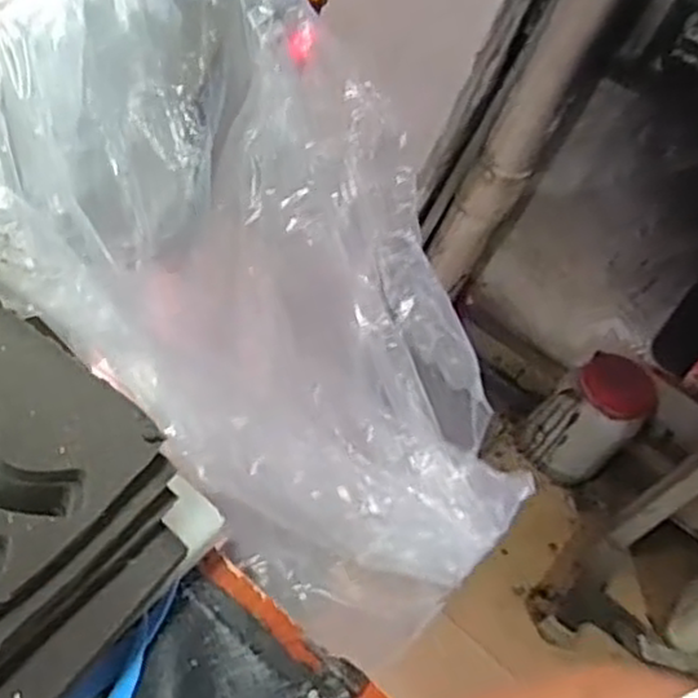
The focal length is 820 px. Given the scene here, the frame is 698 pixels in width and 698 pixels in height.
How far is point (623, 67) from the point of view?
1559 millimetres

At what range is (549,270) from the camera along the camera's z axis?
194.6cm

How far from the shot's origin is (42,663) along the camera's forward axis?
438 mm

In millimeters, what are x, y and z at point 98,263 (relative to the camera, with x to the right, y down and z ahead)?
(-167, -57, 525)

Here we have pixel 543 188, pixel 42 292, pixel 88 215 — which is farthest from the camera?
pixel 543 188

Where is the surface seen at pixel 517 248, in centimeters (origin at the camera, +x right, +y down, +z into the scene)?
(36.0, -23.2, 196.5)

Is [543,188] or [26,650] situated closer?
[26,650]

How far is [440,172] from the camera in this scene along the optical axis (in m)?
1.778

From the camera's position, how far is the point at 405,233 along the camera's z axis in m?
0.677

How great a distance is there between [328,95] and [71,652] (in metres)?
0.401

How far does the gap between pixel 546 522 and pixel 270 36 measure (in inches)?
61.33

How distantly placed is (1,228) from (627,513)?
1622mm

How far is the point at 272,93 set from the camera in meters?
0.598

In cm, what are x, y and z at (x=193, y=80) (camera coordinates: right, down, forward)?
(-10.8, -18.6, 54.9)

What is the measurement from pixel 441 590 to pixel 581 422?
1.325 m

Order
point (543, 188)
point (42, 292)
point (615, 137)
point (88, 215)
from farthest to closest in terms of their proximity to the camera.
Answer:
1. point (543, 188)
2. point (615, 137)
3. point (88, 215)
4. point (42, 292)

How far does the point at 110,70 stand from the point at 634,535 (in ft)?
5.337

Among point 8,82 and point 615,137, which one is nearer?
point 8,82

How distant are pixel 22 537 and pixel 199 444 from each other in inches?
5.04

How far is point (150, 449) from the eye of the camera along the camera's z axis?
49.0 centimetres

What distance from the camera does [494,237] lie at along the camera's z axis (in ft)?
6.209

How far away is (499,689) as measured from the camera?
1.737m
